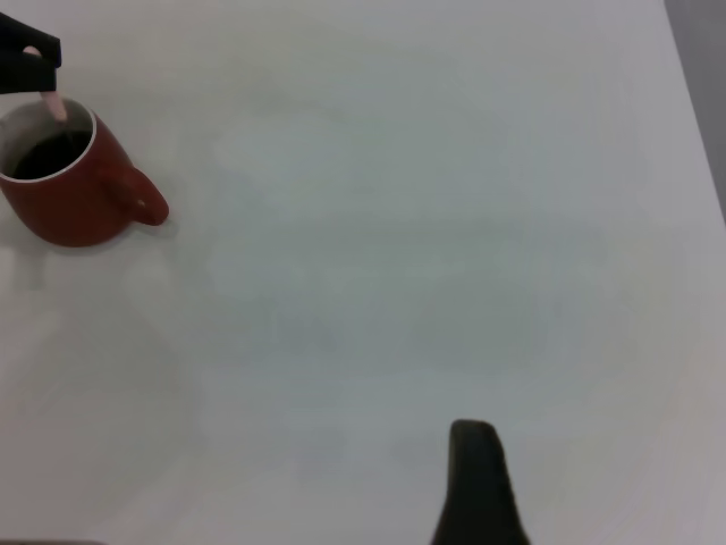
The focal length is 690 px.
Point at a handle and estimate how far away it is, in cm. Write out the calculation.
Location: (134, 190)
Edges: (124, 205), (152, 183)
Size in pixels = √((152 - 124)² + (205 - 183)²) = 36 px
True size ≈ 2.7 cm
Distance = focal length · true size / size in pixels = 690 · 2.7 / 36 = 51.8 cm
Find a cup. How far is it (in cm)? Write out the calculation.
Location: (82, 204)
Edges: (21, 220), (117, 141)
Size in pixels = √((117 - 21)² + (220 - 141)²) = 124 px
True size ≈ 9.8 cm
Distance = focal length · true size / size in pixels = 690 · 9.8 / 124 = 54.5 cm
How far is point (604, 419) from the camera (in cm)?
48.9
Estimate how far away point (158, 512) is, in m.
0.464
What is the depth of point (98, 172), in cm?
51.2
